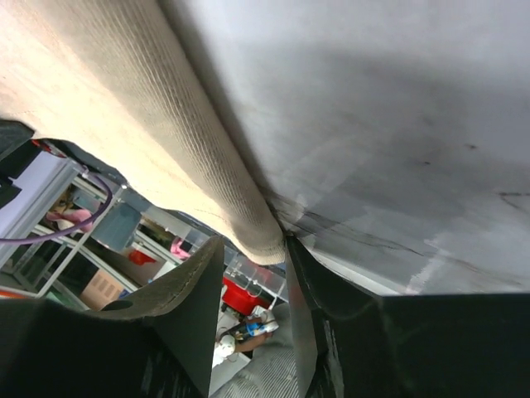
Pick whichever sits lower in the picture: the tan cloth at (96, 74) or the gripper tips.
the gripper tips
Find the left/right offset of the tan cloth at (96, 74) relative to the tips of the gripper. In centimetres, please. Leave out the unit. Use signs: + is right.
-3
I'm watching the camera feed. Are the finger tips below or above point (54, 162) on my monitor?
below
